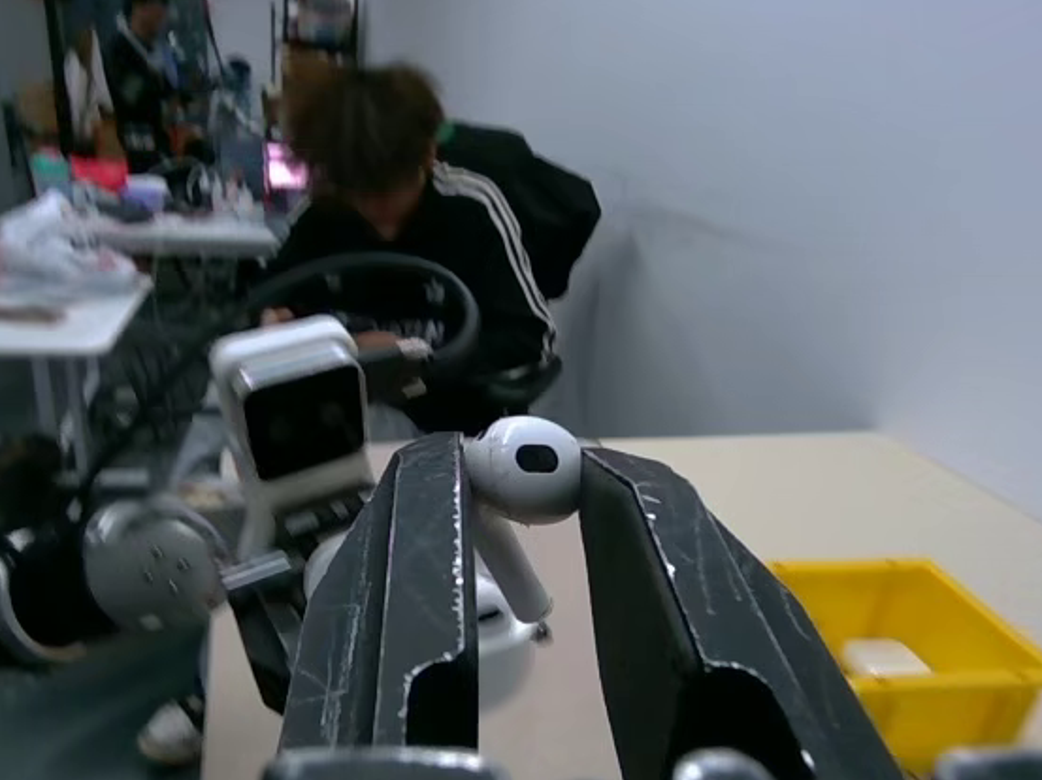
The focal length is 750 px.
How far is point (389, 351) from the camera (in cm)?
26.1
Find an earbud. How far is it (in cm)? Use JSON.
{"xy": [526, 460], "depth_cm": 9.9}
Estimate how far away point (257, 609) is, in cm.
22.4
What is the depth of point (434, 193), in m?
1.144
